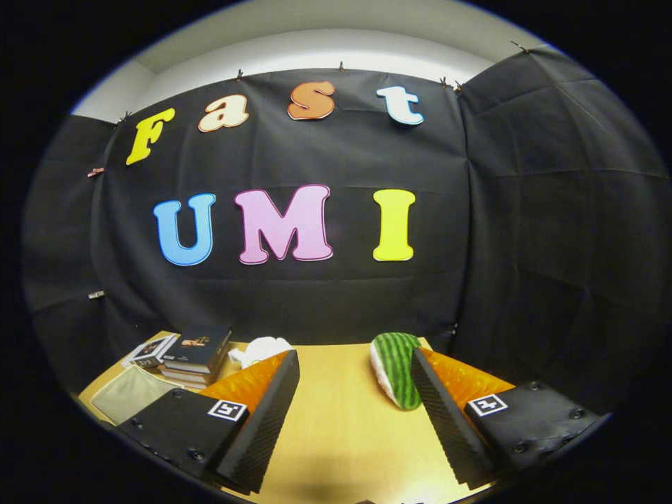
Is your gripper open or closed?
Your gripper is open, with a wide gap between its two fingers.
The point at 313,127: more than 100 centimetres from the lens or not?
Nope.
Which sits in front relative to the camera, the point at 361,379 or the spot at pixel 337,421?
The spot at pixel 337,421.
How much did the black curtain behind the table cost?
Can't tell from the photo.
Tell me the distance from the viewpoint to the point at 283,164.
Around 78.8 centimetres.
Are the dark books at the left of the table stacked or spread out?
Stacked in a pile.
